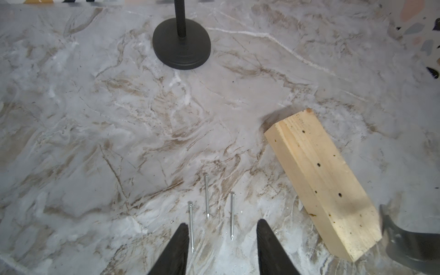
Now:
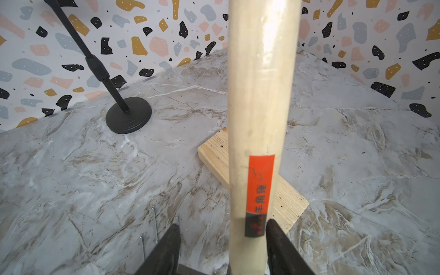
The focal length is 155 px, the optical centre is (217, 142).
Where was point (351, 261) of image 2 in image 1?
out of view
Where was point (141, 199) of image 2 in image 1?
[192, 161]
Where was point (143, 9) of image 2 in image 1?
out of view
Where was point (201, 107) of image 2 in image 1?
[272, 67]
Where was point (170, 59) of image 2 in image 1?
out of view
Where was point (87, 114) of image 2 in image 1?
[125, 22]
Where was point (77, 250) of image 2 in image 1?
[114, 197]
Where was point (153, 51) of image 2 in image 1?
out of view
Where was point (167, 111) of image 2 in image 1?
[230, 57]
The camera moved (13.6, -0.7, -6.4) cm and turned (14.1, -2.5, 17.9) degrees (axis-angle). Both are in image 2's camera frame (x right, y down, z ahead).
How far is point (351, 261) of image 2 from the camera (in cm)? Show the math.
Match in image 1: out of view, so can't triangulate
Estimated depth ≈ 23.4 cm
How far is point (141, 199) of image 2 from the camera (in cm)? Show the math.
Match in image 1: (192, 161)
Lens distortion: small
Without the rotation = (192, 161) rotated by (-14.1, 2.5, -17.9) degrees = (211, 207)
Disparity in x = 211 - 141 = 70 px
Pixels from centre = 211 - 217 = -6 px
Depth = (focal length * move right - pixels from centre * move ahead) / disparity = (155 * 13.6 - (-6) * (-6.4)) / 70 = (2108 - 38.4) / 70 = 2069.6 / 70 = 29.6 cm
